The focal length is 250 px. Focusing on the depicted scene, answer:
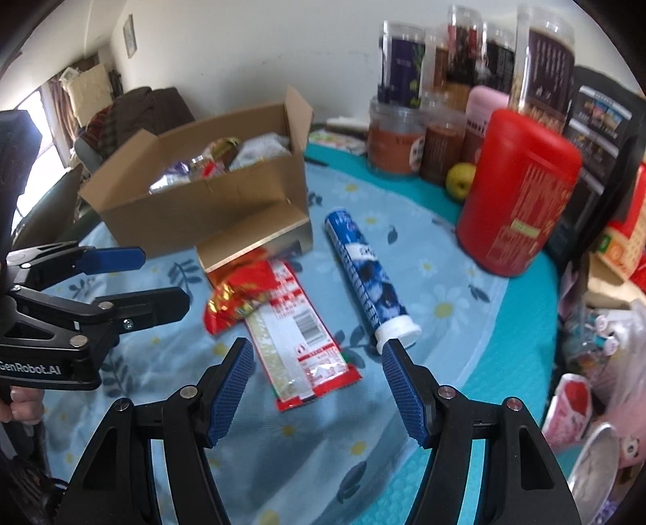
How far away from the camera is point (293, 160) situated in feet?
0.671

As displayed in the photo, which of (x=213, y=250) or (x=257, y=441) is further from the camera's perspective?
(x=213, y=250)

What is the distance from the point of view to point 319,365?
0.160 m

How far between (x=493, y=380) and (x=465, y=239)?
145 mm

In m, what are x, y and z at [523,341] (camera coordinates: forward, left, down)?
(0.157, -0.179, 0.057)

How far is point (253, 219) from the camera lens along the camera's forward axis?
21.9 cm

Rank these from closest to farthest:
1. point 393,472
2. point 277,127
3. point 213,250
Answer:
point 393,472, point 213,250, point 277,127

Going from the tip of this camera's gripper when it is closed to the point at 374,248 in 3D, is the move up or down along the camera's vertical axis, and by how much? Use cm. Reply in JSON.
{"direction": "up", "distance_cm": 6.3}

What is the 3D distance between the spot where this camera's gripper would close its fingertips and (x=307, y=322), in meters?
0.054

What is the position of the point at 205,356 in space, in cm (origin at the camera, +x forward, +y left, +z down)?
(17.5, 8.9, 6.4)

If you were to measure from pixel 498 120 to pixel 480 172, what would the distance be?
0.056 metres

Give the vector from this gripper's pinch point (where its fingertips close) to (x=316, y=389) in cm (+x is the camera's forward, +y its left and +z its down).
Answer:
(2.2, 0.2, 3.8)

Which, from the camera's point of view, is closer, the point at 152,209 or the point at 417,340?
the point at 417,340

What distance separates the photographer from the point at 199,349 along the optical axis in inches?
7.02

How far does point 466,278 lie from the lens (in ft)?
0.665

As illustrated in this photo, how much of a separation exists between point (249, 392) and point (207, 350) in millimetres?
51

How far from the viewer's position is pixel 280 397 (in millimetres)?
150

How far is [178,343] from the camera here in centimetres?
18.2

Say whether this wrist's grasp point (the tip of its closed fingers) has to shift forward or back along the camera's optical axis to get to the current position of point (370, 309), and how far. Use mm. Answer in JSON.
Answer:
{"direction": "forward", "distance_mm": 42}

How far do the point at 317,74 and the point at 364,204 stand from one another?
45.5 centimetres

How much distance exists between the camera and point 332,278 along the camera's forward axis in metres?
0.217

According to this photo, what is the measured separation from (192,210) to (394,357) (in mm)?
217

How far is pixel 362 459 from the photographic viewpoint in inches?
4.46

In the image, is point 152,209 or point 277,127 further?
point 277,127

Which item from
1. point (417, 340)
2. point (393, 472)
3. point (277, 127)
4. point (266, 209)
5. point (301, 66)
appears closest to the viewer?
point (393, 472)

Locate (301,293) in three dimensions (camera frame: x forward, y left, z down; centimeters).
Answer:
(20.1, 1.4, 1.4)

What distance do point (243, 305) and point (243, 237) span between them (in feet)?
0.206
